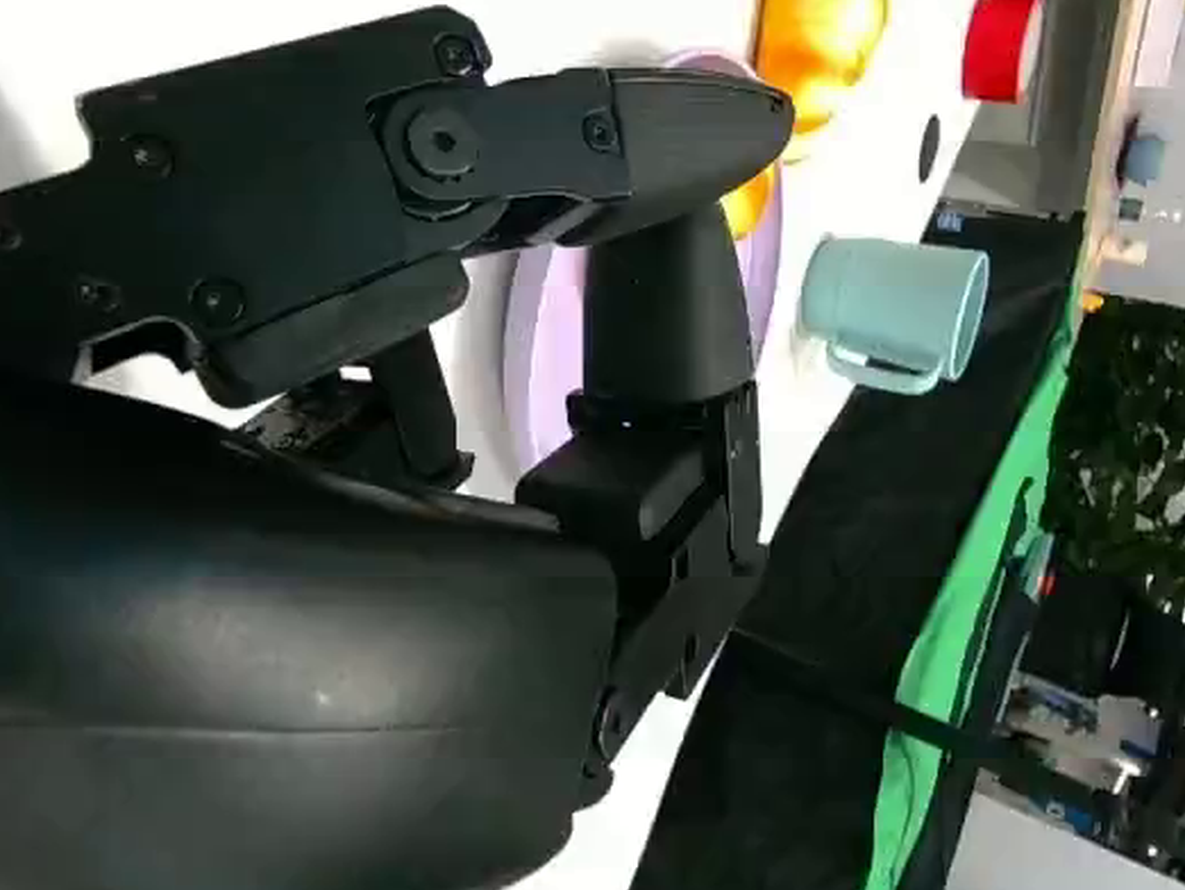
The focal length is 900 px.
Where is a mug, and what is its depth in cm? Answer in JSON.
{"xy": [893, 312], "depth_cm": 51.9}
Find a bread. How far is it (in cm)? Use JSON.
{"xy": [820, 21], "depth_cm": 39.5}
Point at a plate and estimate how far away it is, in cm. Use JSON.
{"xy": [543, 303], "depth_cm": 27.3}
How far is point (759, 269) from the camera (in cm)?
41.4
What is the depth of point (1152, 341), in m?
3.739
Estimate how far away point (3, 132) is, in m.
0.156
